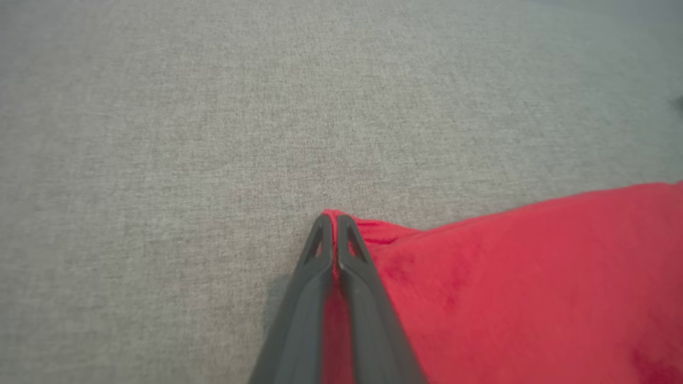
- Please tell me the depth of the red fabric at (533,277) as seen from the camera.
- roughly 105 mm
- Camera distance of the spot at pixel (483,343)?
- roughly 90 mm
- Which one is more distant from the lens: the spot at pixel (476,32) or the spot at pixel (167,191)?
- the spot at pixel (476,32)
